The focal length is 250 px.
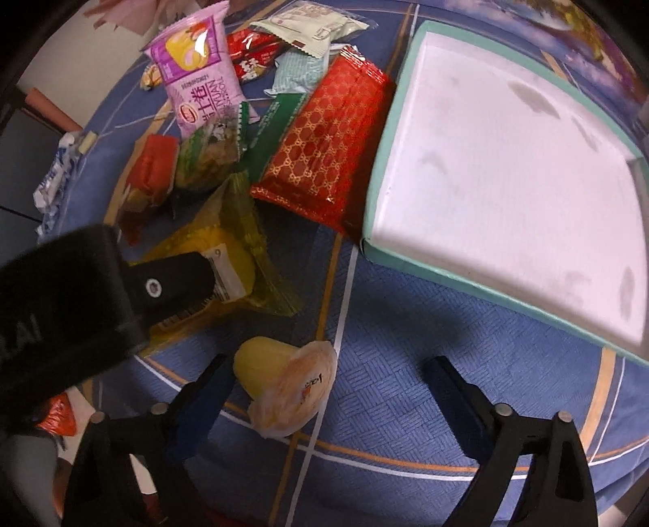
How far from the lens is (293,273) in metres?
0.12

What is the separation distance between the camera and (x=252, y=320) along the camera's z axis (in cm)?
12.3

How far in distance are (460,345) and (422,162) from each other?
3.92 inches

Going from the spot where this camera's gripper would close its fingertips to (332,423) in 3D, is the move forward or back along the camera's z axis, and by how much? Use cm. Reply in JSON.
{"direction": "back", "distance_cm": 1.8}

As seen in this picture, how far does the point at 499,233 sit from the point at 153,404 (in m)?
0.24

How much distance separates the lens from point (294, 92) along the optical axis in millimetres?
140

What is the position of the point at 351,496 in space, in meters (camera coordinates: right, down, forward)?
(0.013, 0.119, 0.103)

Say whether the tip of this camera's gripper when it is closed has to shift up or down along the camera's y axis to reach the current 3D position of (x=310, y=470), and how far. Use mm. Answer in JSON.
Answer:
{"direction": "down", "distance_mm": 65}

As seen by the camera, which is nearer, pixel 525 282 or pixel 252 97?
pixel 525 282

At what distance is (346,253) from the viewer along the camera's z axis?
0.12 m

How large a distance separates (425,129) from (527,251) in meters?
0.09

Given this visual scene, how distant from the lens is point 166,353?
5.05 inches

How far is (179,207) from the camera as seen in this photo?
0.463 ft

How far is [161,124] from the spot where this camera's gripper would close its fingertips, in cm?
25.7

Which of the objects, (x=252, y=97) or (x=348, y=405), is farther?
(x=252, y=97)

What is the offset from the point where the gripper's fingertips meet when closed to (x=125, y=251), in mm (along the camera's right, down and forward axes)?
(-161, -63, 17)

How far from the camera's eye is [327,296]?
120 mm

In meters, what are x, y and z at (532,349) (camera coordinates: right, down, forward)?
(0.112, 0.035, 0.099)

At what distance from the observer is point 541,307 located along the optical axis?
0.329ft

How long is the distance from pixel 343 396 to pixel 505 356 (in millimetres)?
87

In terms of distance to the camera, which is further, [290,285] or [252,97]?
[252,97]

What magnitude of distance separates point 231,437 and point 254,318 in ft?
0.24

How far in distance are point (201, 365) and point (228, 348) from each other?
0.88 inches

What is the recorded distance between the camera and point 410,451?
0.339 feet

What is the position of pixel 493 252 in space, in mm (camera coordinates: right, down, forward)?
(86, -17, 109)
